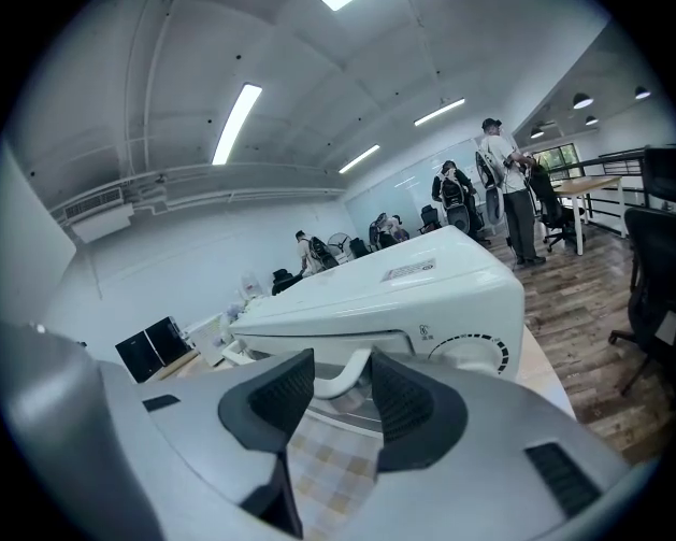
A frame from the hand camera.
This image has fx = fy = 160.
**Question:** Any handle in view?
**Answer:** yes

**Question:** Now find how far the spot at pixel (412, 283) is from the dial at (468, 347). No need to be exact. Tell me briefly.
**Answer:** Around 0.06m.

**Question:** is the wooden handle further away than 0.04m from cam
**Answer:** I can't tell, because I don't see any wooden handle.

